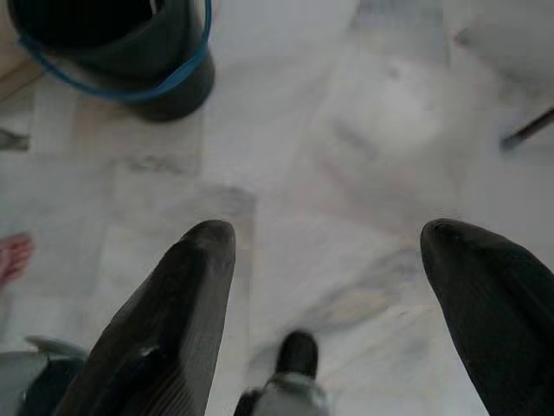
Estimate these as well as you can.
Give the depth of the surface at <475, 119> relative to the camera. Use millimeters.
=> 816 mm.
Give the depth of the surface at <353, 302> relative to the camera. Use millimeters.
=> 678 mm.
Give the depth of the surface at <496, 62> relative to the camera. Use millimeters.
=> 847 mm.
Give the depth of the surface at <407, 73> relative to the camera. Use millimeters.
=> 809 mm.
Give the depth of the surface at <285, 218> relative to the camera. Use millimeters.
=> 721 mm.
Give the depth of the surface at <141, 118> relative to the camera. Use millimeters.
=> 805 mm.
